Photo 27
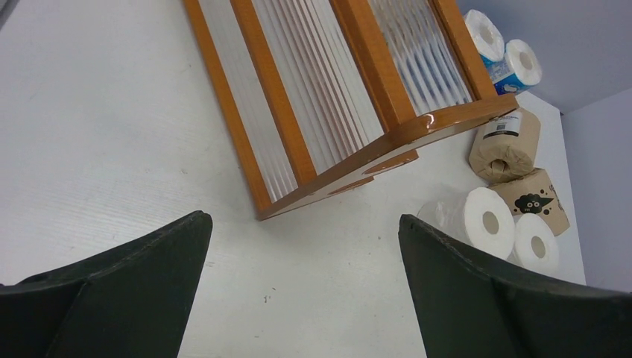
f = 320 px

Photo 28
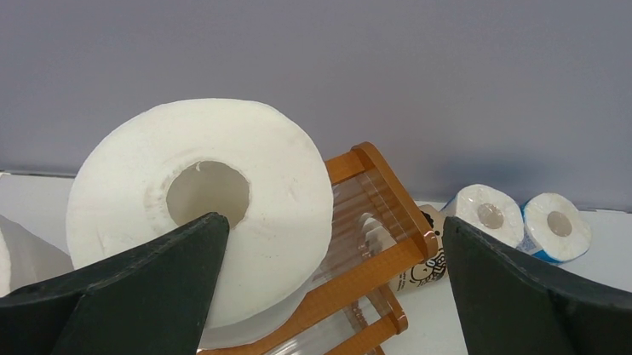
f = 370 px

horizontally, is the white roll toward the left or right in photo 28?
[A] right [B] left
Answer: [B]
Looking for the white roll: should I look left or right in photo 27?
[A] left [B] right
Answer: [B]
